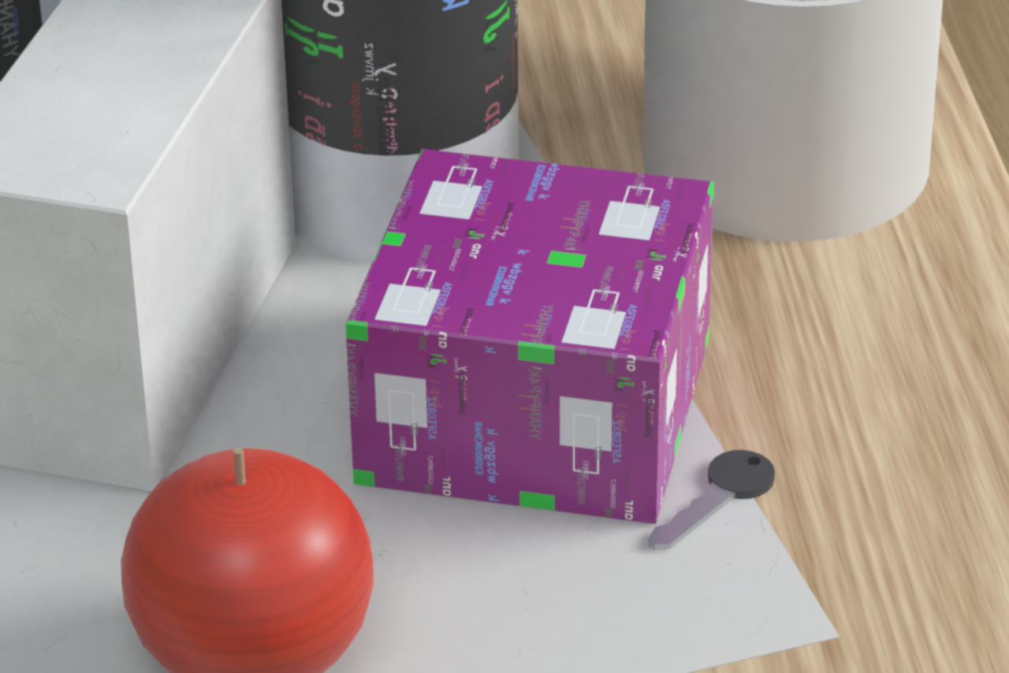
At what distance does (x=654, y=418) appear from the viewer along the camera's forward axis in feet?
2.897

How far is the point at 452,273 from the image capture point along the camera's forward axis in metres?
0.904

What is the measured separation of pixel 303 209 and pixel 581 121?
0.363 ft

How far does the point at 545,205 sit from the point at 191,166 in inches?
3.99

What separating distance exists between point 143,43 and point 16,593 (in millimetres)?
161

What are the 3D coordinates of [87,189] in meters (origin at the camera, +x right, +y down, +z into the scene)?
(-0.111, -0.039, 0.871)

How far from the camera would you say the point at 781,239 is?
101.5cm

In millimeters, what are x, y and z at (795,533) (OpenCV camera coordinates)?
(80, 54, 903)

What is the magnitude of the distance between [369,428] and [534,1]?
27.1 centimetres

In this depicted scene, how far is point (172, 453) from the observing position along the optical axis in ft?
3.047

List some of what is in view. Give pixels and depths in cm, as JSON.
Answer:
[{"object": "key", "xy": [722, 489], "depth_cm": 91.4}]

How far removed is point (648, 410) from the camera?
0.882 metres

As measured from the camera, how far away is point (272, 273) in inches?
39.22

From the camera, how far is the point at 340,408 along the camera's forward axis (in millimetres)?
949

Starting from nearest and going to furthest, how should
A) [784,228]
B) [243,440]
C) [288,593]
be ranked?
[288,593] → [243,440] → [784,228]

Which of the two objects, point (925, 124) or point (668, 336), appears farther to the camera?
point (925, 124)

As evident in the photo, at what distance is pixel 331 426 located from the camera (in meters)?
0.943

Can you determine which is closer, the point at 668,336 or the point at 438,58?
the point at 668,336
